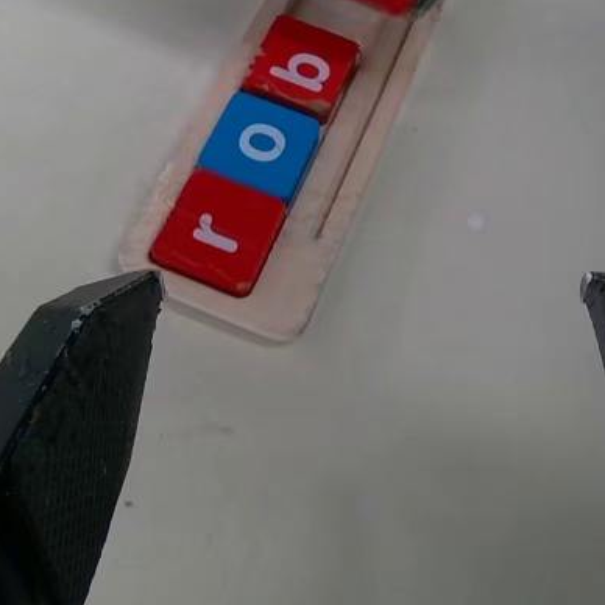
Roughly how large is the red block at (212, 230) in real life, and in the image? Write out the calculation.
True size ≈ 3.0 cm
Edges: (170, 213), (268, 252)
Size in pixels = √((268 - 170)² + (252 - 213)²) = 105 px
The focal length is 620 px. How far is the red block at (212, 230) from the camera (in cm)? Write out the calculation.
Distance = focal length · true size / size in pixels = 620 · 3.0 / 105 = 17.7 cm
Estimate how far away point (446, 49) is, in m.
0.217
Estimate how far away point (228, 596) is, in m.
0.147
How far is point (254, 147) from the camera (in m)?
0.183
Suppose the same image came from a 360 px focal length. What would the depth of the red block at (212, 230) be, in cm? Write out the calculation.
Distance = focal length · true size / size in pixels = 360 · 3.0 / 105 = 10.3 cm
